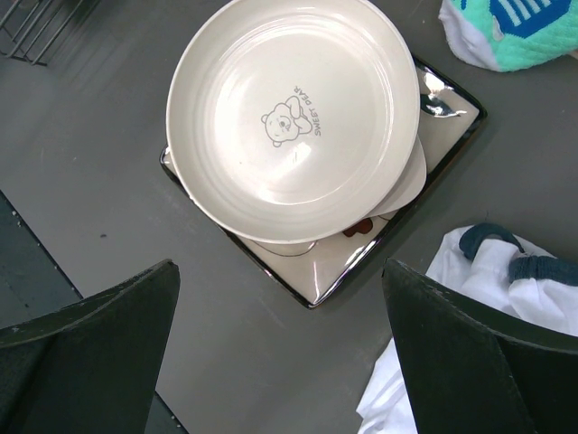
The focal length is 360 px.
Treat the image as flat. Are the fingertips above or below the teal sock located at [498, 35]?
below
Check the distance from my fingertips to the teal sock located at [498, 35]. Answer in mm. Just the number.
242
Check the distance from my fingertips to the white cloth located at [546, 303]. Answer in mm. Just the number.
169
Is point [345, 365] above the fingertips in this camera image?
no
